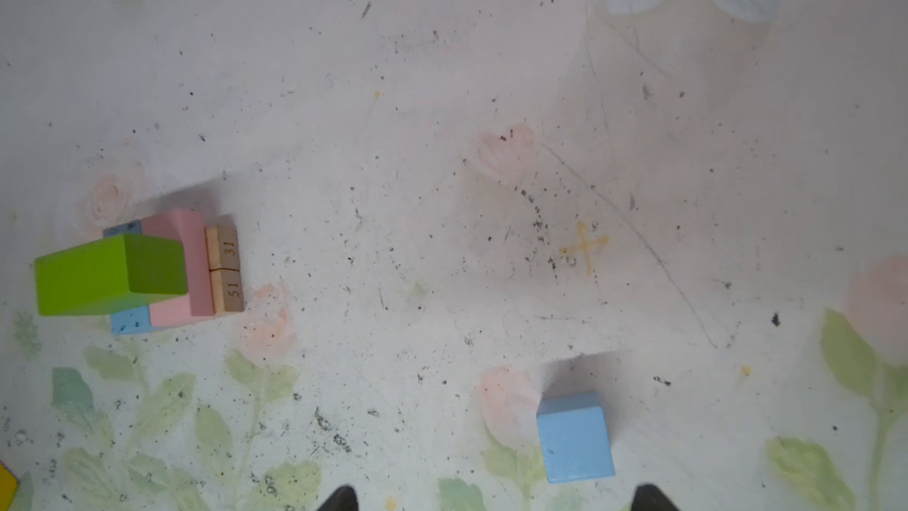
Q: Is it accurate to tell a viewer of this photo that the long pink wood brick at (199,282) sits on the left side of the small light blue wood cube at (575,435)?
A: Yes.
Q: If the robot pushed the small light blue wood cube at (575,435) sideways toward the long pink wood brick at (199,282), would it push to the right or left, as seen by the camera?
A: Left.
